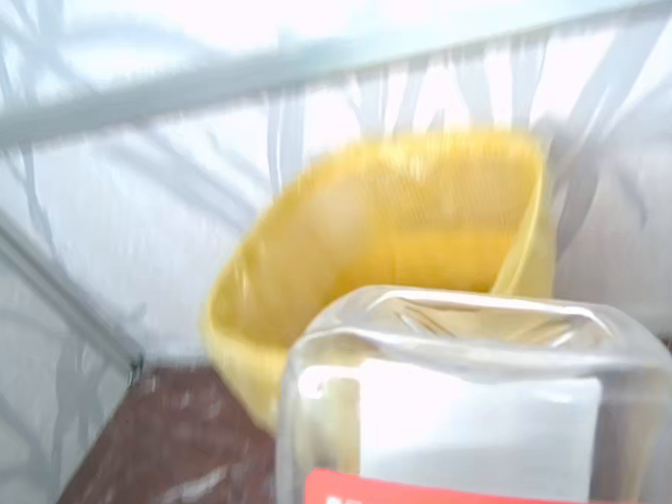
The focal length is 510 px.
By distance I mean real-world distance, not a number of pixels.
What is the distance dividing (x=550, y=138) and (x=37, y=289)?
76.5 cm

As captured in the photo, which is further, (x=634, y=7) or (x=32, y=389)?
(x=32, y=389)

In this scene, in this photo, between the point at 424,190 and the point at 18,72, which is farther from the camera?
the point at 18,72

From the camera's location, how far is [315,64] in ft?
1.65

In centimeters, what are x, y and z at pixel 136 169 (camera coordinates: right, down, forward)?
(-22.9, -9.3, 70.2)

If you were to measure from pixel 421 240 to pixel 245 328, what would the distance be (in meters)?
0.21

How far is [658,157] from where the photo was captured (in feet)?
1.51

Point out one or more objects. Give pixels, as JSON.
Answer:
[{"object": "clear juice bottle", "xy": [479, 446]}]

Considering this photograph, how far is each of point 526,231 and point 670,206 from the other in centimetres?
28.9

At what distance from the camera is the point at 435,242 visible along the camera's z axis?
0.54m

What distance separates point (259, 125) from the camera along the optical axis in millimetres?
600

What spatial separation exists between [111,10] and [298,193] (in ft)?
0.82

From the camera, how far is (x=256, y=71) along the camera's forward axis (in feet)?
1.74

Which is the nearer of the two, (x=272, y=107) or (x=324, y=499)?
(x=324, y=499)

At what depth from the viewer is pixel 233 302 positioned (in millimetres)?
427

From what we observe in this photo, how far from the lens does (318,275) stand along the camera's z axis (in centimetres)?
52.1

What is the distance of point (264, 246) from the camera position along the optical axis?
47.2 cm

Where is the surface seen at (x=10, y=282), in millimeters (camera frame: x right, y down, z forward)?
(-443, 43, 856)
